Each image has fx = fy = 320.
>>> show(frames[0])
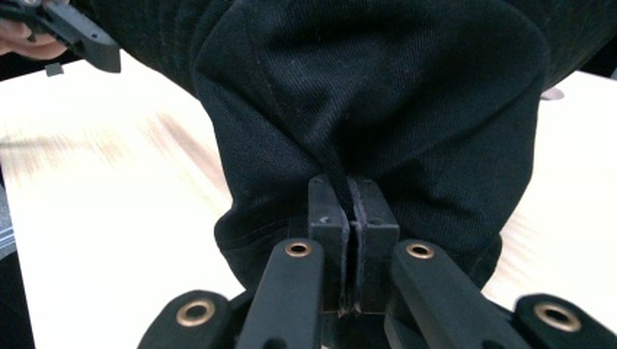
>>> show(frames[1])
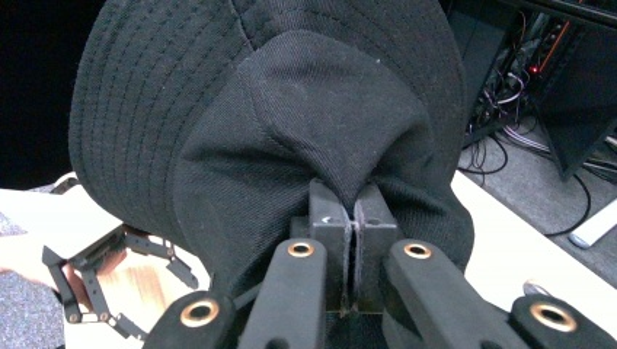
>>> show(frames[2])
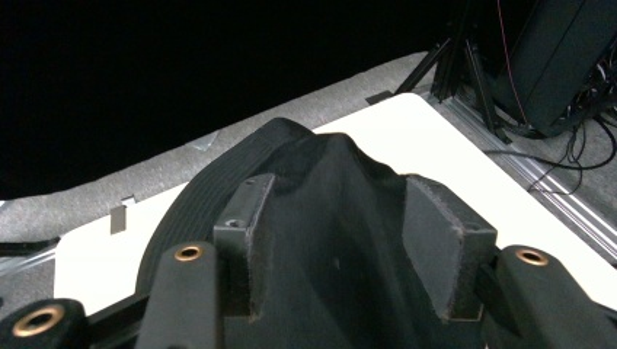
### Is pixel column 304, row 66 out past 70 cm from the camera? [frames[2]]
yes

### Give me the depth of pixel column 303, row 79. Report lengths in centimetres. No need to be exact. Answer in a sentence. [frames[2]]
Its depth is about 129 cm.

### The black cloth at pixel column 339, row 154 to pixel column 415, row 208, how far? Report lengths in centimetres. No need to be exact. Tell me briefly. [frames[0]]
About 3 cm.

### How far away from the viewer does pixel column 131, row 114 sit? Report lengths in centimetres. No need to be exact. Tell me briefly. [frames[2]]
Maybe 103 cm.

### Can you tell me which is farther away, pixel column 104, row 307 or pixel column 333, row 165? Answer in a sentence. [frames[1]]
I'd go with pixel column 104, row 307.

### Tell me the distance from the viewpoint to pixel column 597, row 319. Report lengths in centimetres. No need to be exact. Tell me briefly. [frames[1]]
Maybe 37 cm.

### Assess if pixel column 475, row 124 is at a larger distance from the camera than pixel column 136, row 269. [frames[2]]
yes

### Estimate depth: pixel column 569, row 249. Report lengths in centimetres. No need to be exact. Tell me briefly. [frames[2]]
About 36 cm.

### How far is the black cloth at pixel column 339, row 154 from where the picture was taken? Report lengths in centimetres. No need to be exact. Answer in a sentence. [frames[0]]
Its depth is about 9 cm.

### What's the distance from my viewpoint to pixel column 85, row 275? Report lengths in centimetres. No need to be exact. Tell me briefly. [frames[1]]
Roughly 28 cm.

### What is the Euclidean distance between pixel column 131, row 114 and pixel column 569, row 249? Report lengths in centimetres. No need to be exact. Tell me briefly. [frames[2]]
Roughly 114 cm in a straight line.

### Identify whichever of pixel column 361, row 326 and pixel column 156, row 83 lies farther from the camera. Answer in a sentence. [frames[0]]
Pixel column 156, row 83 is further.

